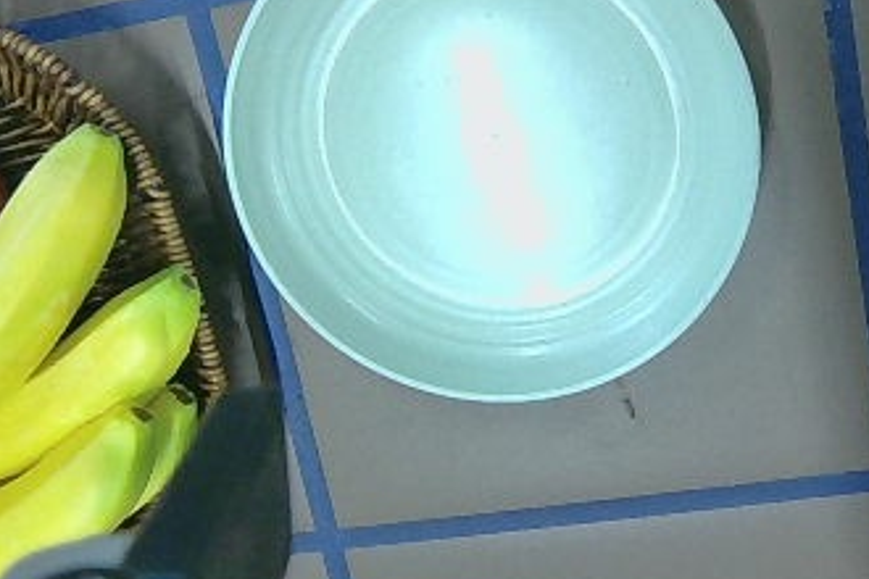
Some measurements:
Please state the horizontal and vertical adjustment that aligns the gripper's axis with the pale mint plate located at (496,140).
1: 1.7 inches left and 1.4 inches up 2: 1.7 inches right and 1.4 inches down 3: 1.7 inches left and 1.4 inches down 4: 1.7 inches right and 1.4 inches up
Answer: 3
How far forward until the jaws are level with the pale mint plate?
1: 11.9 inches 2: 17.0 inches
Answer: 1
